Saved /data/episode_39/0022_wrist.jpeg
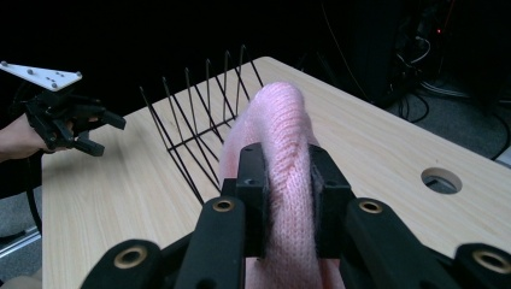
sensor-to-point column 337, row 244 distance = 3 inches
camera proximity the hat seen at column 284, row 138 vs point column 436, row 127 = the hat seen at column 284, row 138
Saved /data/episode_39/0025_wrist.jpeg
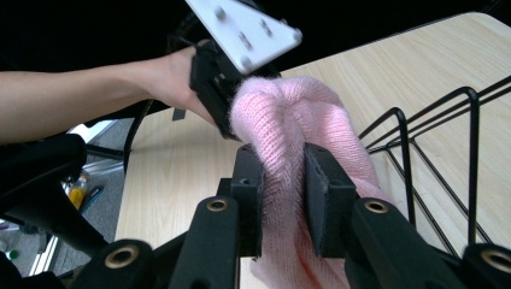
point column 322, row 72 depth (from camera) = 16 inches
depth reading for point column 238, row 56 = 7 inches
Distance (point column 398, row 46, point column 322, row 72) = 5 inches
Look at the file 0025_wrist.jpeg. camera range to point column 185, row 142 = 16 inches
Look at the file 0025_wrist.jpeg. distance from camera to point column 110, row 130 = 63 inches
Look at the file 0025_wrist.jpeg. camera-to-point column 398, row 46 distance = 16 inches
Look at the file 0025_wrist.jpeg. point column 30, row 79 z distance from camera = 12 inches
